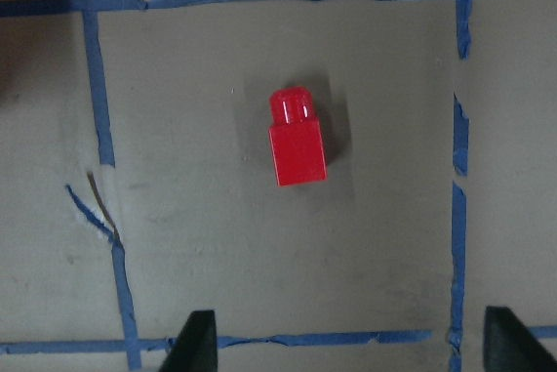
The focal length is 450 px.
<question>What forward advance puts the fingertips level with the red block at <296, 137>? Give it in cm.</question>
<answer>11.8 cm</answer>
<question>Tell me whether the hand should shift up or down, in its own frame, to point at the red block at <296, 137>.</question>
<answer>up</answer>
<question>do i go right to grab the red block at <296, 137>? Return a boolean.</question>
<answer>false</answer>
